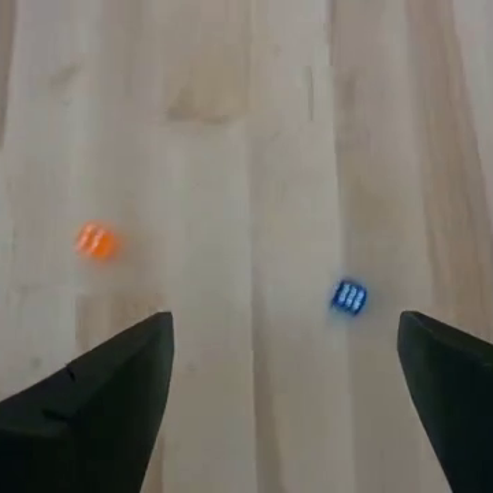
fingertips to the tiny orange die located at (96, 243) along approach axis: 116 millimeters
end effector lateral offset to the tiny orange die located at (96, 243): Left: 88 millimeters
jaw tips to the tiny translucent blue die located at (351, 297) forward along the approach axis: 101 millimeters
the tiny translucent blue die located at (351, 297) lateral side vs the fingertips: Right
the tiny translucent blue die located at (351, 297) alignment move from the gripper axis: Right: 40 millimeters and down: 41 millimeters
